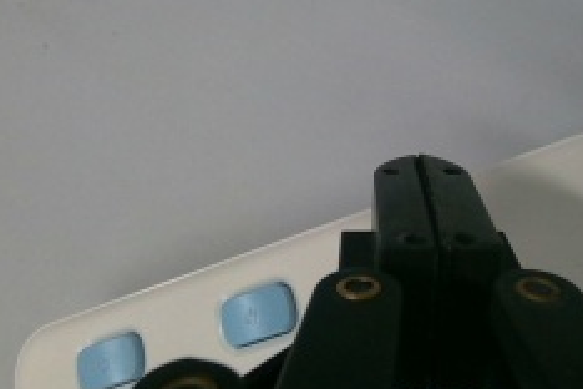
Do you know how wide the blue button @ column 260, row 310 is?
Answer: 11 millimeters
